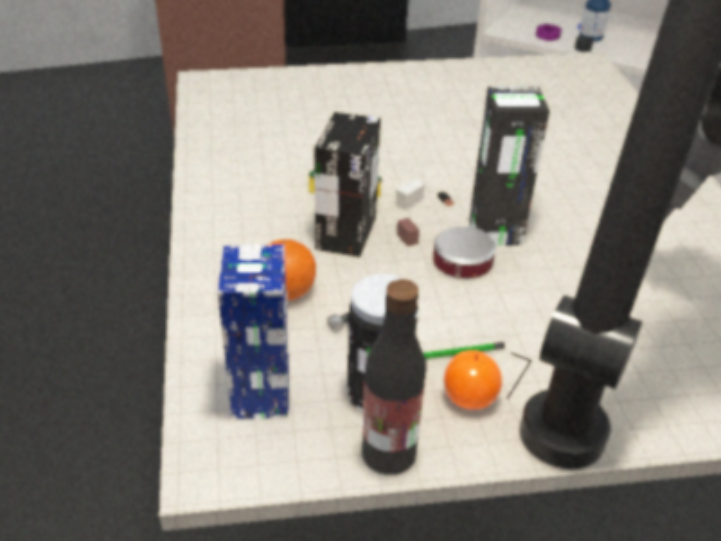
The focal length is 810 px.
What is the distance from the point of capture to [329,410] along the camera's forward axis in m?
0.91

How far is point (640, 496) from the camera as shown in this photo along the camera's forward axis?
5.833ft

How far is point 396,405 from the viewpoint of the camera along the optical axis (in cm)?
77.3

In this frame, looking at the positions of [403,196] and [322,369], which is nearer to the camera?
[322,369]

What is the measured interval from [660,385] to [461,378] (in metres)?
0.26

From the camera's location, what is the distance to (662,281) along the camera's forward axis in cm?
111.4

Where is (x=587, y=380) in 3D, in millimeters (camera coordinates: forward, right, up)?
(794, 223, -108)

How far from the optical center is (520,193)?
111.3cm

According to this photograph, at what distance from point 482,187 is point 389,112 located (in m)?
0.42

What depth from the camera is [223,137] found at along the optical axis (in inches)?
54.84

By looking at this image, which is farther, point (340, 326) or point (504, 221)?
point (504, 221)

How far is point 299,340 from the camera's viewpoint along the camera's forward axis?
39.40 inches

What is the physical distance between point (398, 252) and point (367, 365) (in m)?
0.40

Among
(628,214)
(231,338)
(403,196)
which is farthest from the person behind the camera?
(403,196)

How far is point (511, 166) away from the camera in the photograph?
1086mm

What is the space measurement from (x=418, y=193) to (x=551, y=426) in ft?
1.60

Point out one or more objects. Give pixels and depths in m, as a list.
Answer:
- can [464, 252]: 1.095 m
- bottle [394, 385]: 0.756 m
- box [254, 329]: 0.812 m

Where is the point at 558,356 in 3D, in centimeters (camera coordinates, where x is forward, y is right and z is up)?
(78.2, 19.1, -8.4)
